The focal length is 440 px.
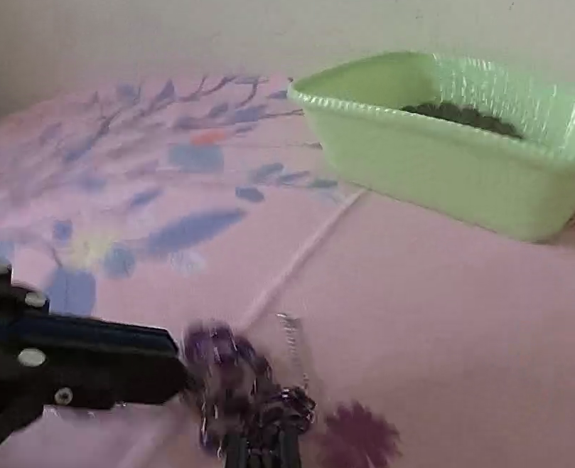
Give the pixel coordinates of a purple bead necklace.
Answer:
(251, 395)

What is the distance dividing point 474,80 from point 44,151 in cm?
38.4

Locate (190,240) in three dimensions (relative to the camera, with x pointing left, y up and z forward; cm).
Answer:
(4.8, -0.2, 21.4)

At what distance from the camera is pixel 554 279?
0.549 feet

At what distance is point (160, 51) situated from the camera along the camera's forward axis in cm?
45.8

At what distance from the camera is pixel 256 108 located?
369mm

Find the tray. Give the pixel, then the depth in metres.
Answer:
[471,188], 0.189 metres

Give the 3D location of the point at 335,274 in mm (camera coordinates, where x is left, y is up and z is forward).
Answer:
(-20, -17, 181)

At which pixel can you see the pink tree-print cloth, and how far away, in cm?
[507, 366], 13.4 cm

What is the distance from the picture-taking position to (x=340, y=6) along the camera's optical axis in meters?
0.343

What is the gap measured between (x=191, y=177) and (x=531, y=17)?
282 mm

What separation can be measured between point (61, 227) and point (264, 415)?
0.192m

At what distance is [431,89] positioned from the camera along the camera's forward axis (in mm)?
318

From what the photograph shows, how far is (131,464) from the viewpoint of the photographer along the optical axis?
0.388 feet

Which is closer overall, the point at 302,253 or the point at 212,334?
the point at 212,334

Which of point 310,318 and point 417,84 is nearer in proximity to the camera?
point 310,318

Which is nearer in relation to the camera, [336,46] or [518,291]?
[518,291]

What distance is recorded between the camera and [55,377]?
0.307ft

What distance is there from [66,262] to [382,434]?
18.2cm

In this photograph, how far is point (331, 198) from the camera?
9.06 inches
